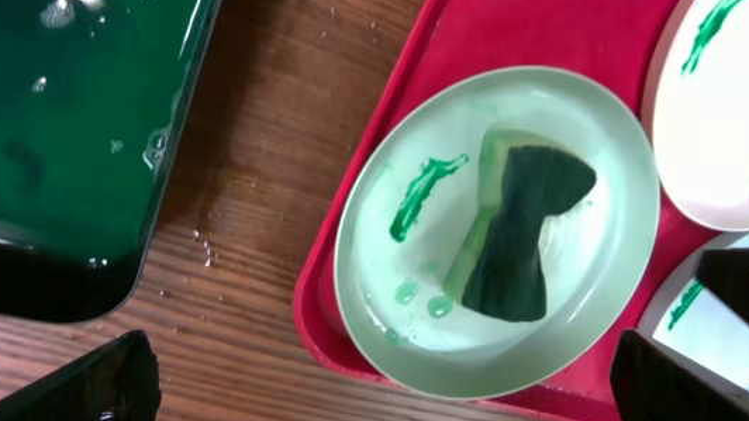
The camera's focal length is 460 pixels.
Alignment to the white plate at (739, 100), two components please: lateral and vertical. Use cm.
20.9 to the right; 0.4 up
